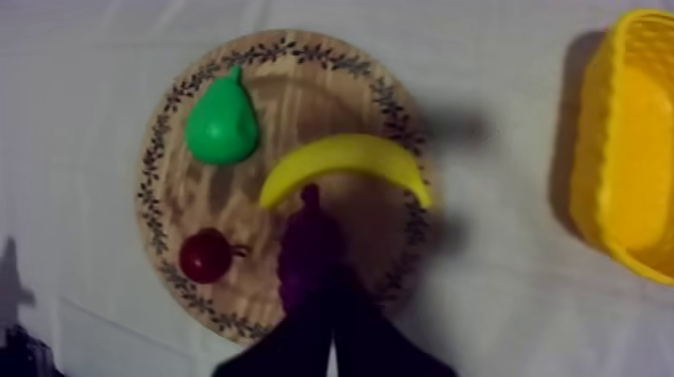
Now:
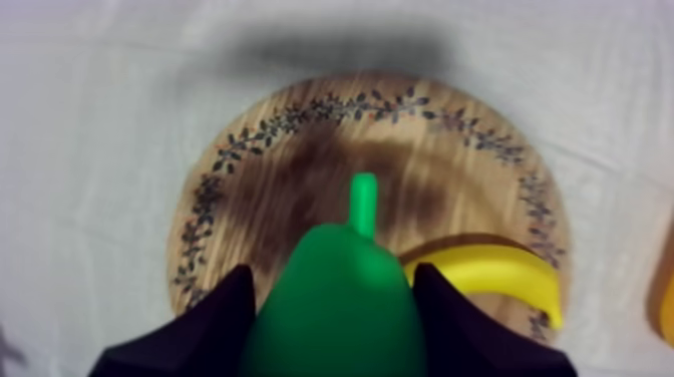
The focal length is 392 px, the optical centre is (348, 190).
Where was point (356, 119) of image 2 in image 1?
[249, 64]
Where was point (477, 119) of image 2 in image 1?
[331, 49]
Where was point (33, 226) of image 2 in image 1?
[50, 178]
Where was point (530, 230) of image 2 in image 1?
[386, 125]
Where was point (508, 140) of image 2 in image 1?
[356, 59]
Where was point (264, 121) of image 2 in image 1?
[194, 75]
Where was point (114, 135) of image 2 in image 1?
[107, 103]
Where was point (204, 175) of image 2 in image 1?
[158, 116]
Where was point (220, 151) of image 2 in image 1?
[168, 98]
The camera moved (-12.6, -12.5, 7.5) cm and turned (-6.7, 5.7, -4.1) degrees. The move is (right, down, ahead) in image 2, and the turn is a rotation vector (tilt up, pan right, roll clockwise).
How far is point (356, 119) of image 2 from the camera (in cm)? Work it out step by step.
Match in image 1: (249, 64)
Lens distortion: too large to triangulate
Depth by eye ~ 25.8 cm
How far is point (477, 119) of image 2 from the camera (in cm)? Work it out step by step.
Match in image 1: (331, 49)
Lens distortion: too large to triangulate
Depth by eye ~ 25.1 cm
